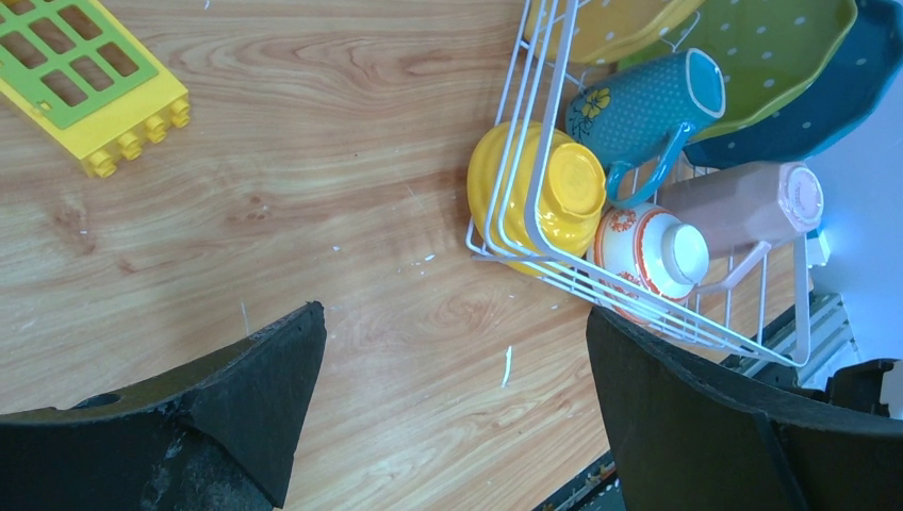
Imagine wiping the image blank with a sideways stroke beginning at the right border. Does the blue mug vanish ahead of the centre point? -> Yes
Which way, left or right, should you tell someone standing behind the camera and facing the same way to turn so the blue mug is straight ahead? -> Right
